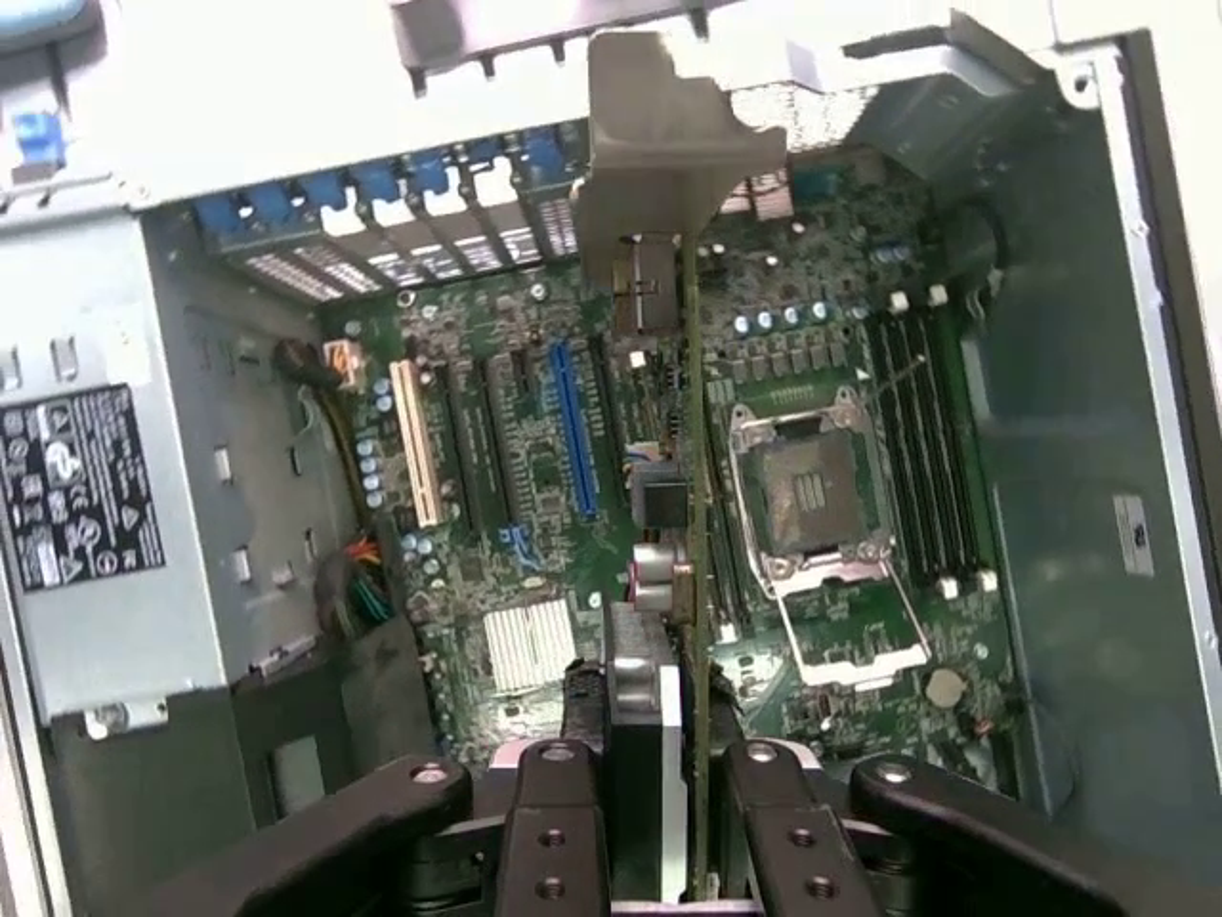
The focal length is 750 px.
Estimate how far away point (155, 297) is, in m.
0.253
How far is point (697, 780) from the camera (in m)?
0.116
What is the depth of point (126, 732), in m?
0.254
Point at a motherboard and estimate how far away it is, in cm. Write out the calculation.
Location: (516, 425)
Edge pixels: (403, 604), (976, 448)
Span in the image = √((976 − 403)² + (604 − 448)²) = 594 px
True span ≈ 31.0 cm
Depth = focal length × true span / span in the image = 750 × 31.0 / 594 = 39.1 cm
